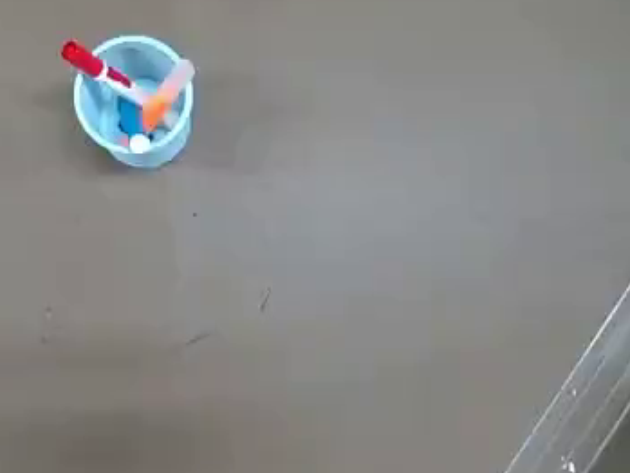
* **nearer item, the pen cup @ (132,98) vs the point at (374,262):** The pen cup @ (132,98)
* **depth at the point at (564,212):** 66.0 centimetres
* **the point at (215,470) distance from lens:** 61.1 centimetres
